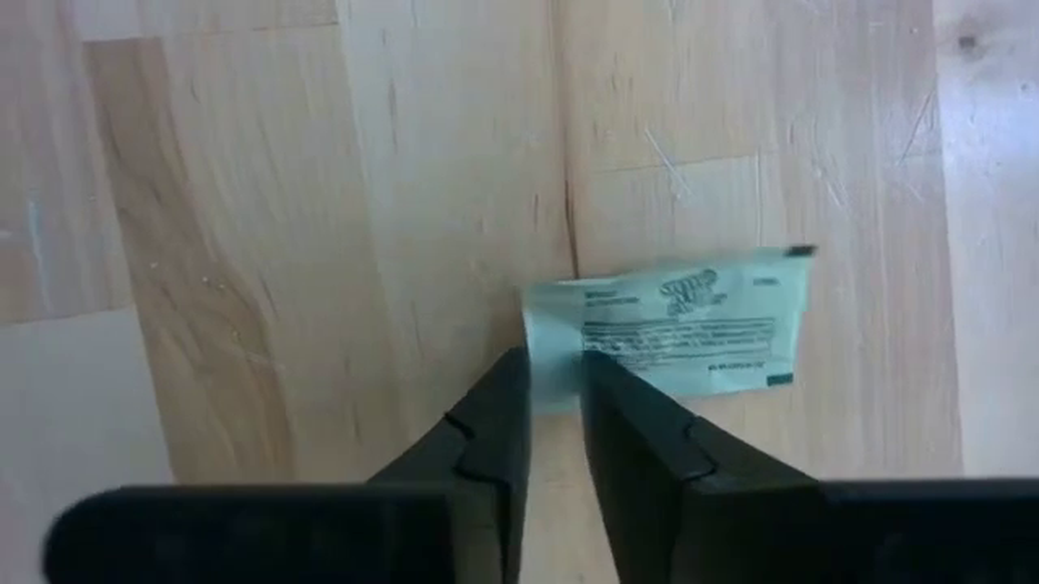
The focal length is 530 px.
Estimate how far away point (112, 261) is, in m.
0.087
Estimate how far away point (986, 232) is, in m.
0.122
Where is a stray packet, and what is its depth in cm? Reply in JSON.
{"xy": [694, 323], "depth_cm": 10.7}
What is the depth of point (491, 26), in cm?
9.4
